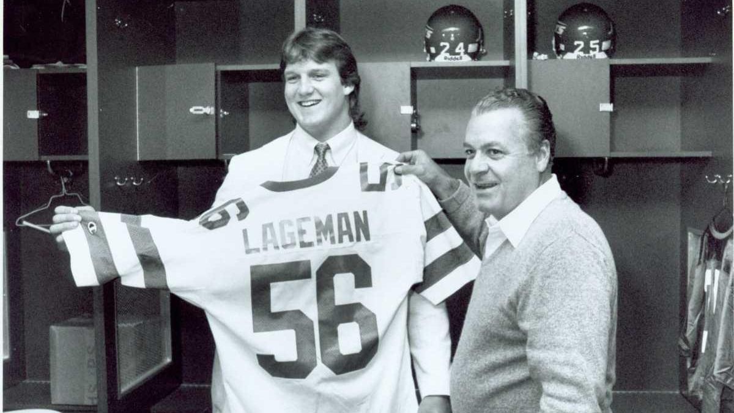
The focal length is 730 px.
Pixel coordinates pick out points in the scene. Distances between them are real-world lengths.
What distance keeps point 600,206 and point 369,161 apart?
1.21 m

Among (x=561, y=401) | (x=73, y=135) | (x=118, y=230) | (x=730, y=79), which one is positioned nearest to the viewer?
(x=561, y=401)

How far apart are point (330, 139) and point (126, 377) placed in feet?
3.39

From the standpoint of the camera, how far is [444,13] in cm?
258

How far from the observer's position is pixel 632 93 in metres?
2.81

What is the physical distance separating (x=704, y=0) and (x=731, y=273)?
0.99 m

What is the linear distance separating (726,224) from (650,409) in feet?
2.48

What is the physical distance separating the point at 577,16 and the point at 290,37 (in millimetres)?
1062

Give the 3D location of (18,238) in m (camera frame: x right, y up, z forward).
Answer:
(-1.43, -0.13, 3.00)

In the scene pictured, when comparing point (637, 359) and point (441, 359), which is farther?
point (637, 359)

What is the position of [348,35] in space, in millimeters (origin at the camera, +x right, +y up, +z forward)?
(-71, 671, 2879)

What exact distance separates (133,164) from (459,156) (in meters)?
1.15

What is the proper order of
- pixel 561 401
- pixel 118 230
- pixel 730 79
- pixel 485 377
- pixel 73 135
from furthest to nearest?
pixel 73 135 > pixel 730 79 > pixel 118 230 > pixel 485 377 > pixel 561 401

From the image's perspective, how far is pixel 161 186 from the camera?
2779mm

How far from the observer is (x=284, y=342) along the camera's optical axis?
1.98 m

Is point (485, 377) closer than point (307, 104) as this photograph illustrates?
Yes

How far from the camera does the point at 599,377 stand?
1149mm

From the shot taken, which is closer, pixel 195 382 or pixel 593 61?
pixel 593 61

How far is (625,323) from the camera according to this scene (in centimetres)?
287

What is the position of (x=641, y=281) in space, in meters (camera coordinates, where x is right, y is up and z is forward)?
(1.07, -0.29, 2.86)

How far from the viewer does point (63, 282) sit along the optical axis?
9.95 feet

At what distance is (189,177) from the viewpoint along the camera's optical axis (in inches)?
116

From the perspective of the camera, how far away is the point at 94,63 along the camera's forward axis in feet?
7.11
